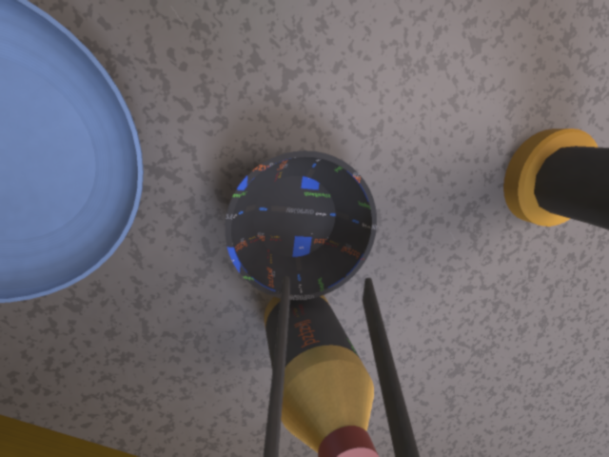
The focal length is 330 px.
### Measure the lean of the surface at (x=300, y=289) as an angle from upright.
17 deg.

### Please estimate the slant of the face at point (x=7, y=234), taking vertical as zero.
90 deg.

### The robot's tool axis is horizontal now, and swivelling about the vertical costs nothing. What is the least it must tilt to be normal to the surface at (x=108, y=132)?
67 deg.

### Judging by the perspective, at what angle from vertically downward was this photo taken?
20 deg.

